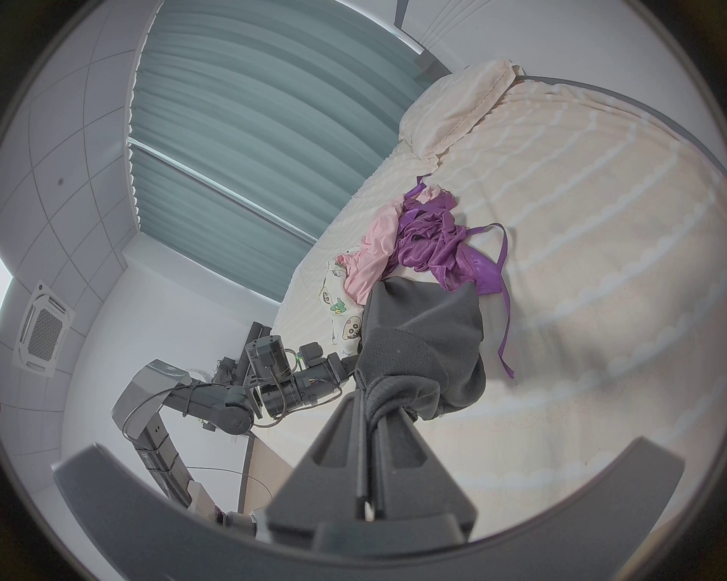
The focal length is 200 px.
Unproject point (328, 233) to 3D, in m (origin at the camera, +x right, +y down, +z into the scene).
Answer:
(-0.244, -0.412, 1.357)

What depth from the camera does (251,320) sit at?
2719mm

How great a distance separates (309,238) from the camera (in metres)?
1.988

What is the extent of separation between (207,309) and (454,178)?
3400 mm

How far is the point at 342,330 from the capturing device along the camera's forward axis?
395 millimetres

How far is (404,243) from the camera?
36.5 centimetres

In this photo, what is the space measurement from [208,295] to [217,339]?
0.668 meters

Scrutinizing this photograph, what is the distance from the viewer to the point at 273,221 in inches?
72.16

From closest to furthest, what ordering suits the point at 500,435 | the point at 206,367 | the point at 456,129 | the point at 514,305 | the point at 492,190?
the point at 500,435 → the point at 514,305 → the point at 492,190 → the point at 456,129 → the point at 206,367

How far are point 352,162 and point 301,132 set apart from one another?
45.4cm

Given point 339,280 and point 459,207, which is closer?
point 459,207

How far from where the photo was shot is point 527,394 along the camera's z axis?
14.3cm

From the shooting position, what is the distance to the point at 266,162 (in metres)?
1.356

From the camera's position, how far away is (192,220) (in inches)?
71.83

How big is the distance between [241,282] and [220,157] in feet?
6.279

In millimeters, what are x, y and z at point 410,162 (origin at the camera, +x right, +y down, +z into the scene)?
(170, -455, 606)

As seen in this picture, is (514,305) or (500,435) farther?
(514,305)

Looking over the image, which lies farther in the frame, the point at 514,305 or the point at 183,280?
the point at 183,280

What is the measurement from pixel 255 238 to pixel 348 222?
62.41 inches

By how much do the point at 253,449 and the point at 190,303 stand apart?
2387 millimetres

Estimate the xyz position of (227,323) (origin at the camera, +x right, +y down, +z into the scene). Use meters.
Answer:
(-2.100, 0.501, 2.655)

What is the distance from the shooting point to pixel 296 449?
44.2 centimetres

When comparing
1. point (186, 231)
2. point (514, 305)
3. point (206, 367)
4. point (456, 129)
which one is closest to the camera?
point (514, 305)
